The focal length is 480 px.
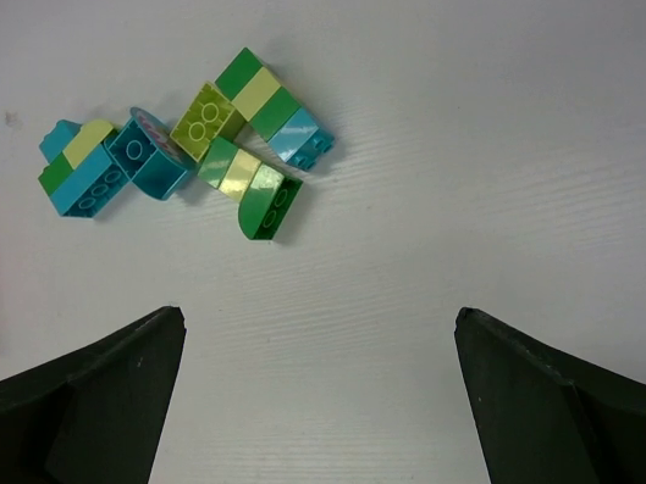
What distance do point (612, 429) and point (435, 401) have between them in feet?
0.805

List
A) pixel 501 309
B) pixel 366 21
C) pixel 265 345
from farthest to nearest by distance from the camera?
pixel 265 345
pixel 366 21
pixel 501 309

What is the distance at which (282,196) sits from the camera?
0.316 metres

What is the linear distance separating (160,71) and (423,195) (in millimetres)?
222

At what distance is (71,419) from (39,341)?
1.251 ft

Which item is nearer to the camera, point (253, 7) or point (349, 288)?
point (349, 288)

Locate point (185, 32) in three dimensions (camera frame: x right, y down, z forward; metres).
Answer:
(-0.103, -0.157, 0.359)

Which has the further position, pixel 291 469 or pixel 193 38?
pixel 193 38

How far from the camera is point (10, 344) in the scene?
0.417 meters

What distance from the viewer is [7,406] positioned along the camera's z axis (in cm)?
7.4

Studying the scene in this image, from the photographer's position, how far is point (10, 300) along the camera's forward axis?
417mm

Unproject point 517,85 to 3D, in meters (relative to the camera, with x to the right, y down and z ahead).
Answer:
(0.115, -0.092, 0.286)

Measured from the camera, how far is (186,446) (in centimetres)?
35.9

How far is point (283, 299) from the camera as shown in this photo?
1.094 ft

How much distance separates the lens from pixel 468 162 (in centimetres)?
29.5

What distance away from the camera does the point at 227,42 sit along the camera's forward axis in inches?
13.68

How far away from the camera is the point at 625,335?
267 millimetres

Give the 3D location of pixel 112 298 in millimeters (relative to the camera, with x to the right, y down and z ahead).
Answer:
(-168, 45, 380)

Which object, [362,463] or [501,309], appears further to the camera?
[362,463]

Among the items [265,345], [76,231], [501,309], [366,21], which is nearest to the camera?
[501,309]

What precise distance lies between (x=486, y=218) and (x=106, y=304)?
29.4 cm

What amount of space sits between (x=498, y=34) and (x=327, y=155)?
12.6 centimetres

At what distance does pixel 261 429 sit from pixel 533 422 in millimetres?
277
